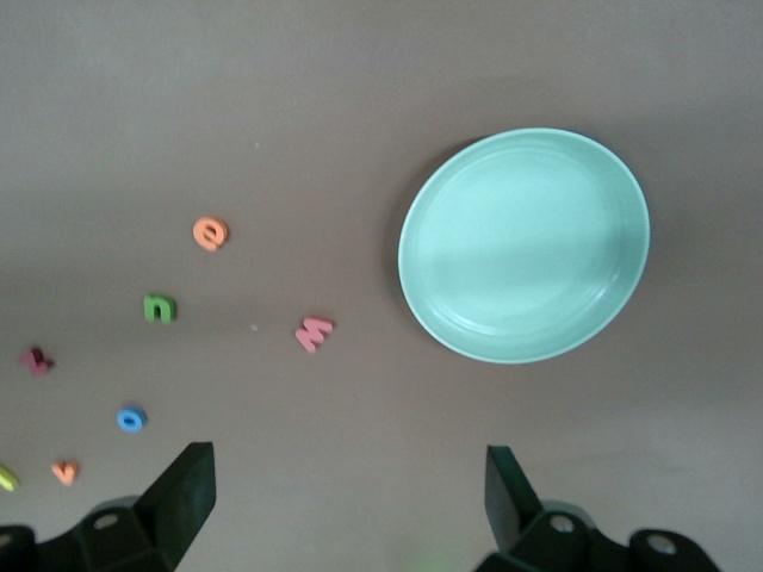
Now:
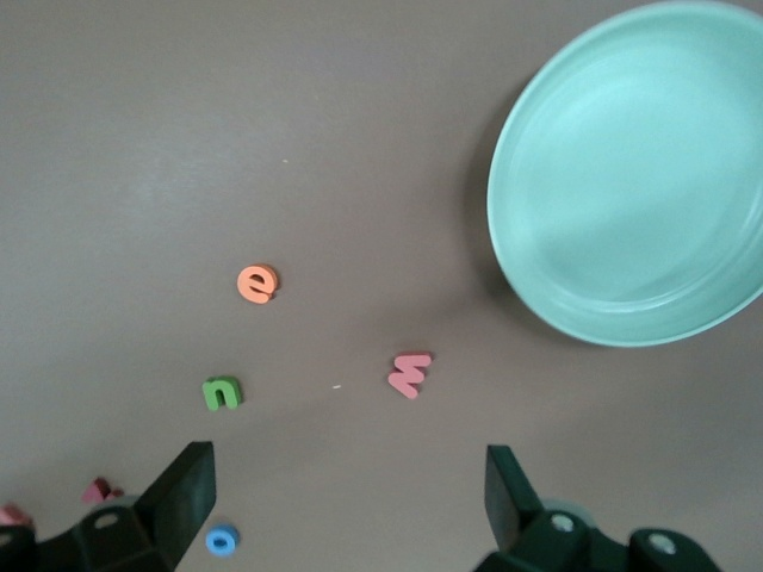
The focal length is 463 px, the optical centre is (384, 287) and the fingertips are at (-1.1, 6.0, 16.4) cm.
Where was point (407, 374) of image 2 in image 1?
[311, 333]
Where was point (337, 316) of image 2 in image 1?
[268, 275]
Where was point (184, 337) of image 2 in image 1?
[138, 257]
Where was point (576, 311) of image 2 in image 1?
[446, 321]
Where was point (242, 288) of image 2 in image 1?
[196, 234]
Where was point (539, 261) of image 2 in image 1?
[429, 276]
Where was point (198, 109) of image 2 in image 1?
[195, 78]
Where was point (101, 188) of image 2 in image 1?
[94, 116]
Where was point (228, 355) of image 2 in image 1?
[171, 281]
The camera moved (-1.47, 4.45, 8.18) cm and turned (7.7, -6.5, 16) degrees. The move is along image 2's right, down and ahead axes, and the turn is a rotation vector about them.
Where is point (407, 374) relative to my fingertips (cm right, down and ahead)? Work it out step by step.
Same point in image 1: (311, 333)
Lens distortion: small
With the camera's turn undone = (311, 333) rotated by (-7.7, 6.5, -16) degrees = (387, 407)
Parallax in y = 407 − 374 = 33 px
Pixels from centre = 407 − 287 = 120 px
Depth = (focal length × move down − pixels from centre × move ahead) / parallax = (463 × 4.45 − 120 × 8.18) / 33 = (2060.35 − 981.6) / 33 = 1078.75 / 33 = 32.7 cm
Right of the camera = (x − centre x) × depth / focal length = (407 − 384) × 32.7 / 463 = 1.6 cm
Down from the camera = (y − centre y) × depth / focal length = (374 − 287) × 32.7 / 463 = 6.1 cm
From the fingertips = (right, down, depth) − fingertips = (1.6, 6.1, 32.7) − (-1.1, 6.0, 16.4) = (2.7, 0.1, 16.3) cm
Between the fingers? no
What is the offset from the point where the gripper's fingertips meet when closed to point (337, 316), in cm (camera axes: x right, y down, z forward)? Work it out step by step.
Same point in image 1: (268, 275)
Lens distortion: small
With the camera's turn undone = (268, 275) rotated by (-7.7, 6.5, -16) degrees = (331, 361)
Parallax in y = 361 − 316 = 45 px
Pixels from centre = 361 − 287 = 74 px
Depth = (focal length × move down − pixels from centre × move ahead) / parallax = (463 × 4.45 − 74 × 8.18) / 45 = (2060.35 − 605.32) / 45 = 1455.03 / 45 = 32.3 cm
Right of the camera = (x − centre x) × depth / focal length = (337 − 384) × 32.3 / 463 = -3.3 cm
Down from the camera = (y − centre y) × depth / focal length = (316 − 287) × 32.3 / 463 = 2.0 cm
From the fingertips = (right, down, depth) − fingertips = (-3.3, 2.0, 32.3) − (-1.1, 6.0, 16.4) = (-2.2, -4.0, 15.9) cm
Between the fingers? no
